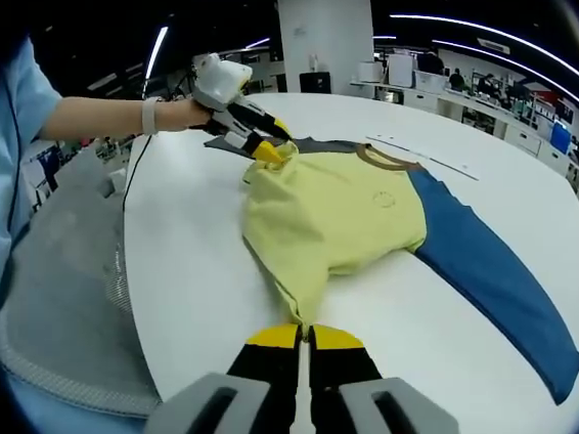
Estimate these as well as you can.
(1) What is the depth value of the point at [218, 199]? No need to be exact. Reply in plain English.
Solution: Relative to the camera, the point at [218, 199] sits at a depth of 34 centimetres.
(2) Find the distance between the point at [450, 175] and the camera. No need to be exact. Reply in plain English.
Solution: From where the picture was taken, the point at [450, 175] is about 32 centimetres away.
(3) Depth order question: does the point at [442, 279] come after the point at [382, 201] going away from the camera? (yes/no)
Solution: No
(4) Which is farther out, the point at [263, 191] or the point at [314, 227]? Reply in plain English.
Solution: Seen from the camera, of the point at [263, 191] and the point at [314, 227] the further one is the point at [263, 191].
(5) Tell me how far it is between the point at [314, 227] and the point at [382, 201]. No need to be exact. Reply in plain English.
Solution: The distance of the point at [314, 227] from the point at [382, 201] is about 13 centimetres.
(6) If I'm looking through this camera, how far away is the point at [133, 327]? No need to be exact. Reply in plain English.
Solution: The camera sees the point at [133, 327] at a depth of 17 centimetres.
